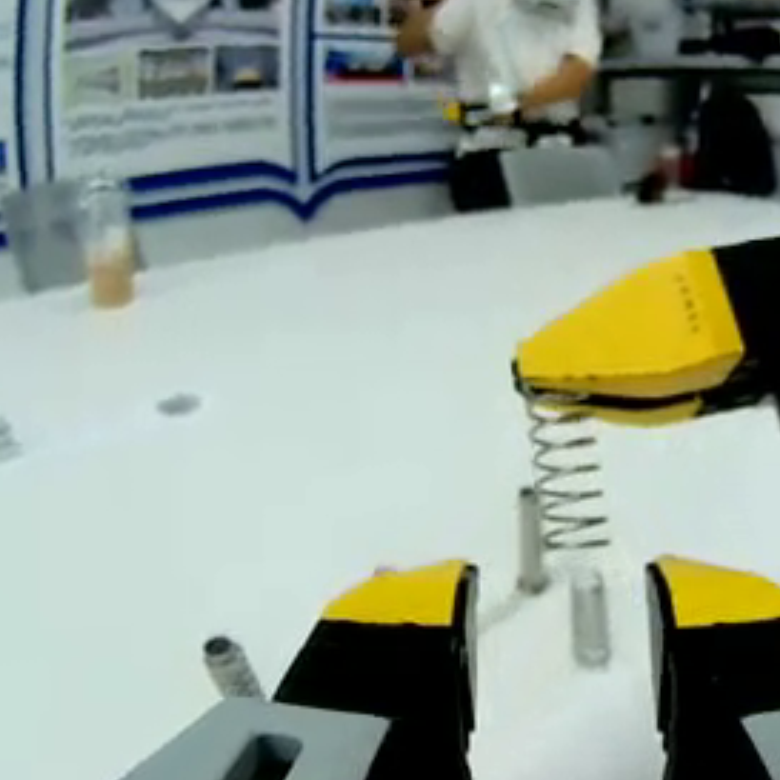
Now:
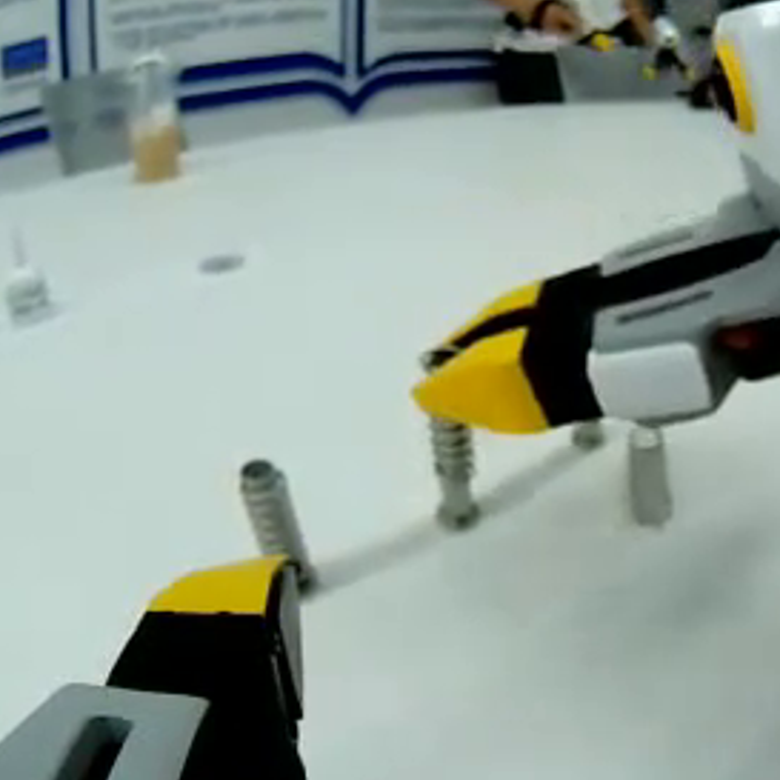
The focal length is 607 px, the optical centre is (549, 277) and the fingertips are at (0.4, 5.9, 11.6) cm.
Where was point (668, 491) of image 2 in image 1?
[608, 631]
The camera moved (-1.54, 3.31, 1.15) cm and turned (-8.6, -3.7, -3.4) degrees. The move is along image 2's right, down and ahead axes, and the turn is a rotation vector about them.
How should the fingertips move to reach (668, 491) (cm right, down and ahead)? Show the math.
Match in image 1: (608, 631)
Lens distortion: too large to triangulate
Estimated depth ≈ 24.0 cm
Right of the camera ≈ 5.0 cm
Down from the camera ≈ 9.0 cm
Offset = (right, down, depth) − fingertips = (5.0, 9.0, 24.0) − (0.4, 5.9, 11.6) = (4.6, 3.1, 12.4) cm
Is that point where the fingertips would close? no
